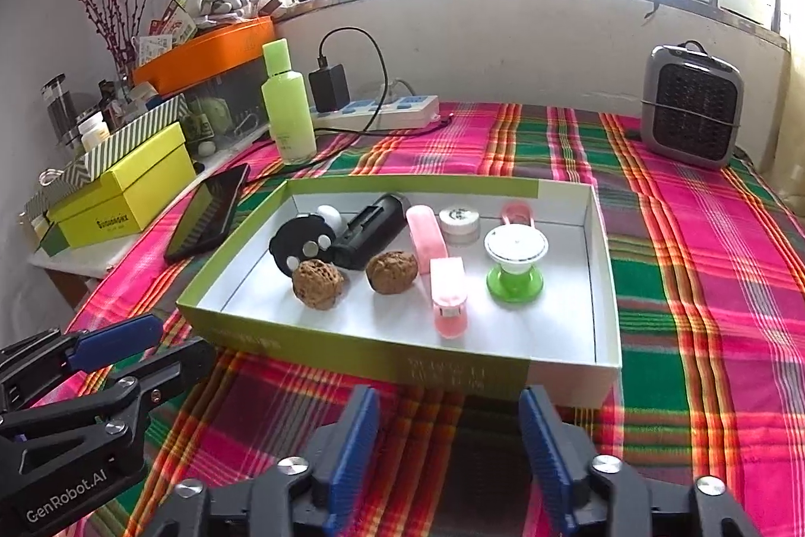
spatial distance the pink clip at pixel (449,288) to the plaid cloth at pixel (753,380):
18.3 centimeters
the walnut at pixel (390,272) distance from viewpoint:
20.1 centimeters
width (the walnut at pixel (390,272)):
2.9 centimeters
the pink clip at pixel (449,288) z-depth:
18.3 centimeters
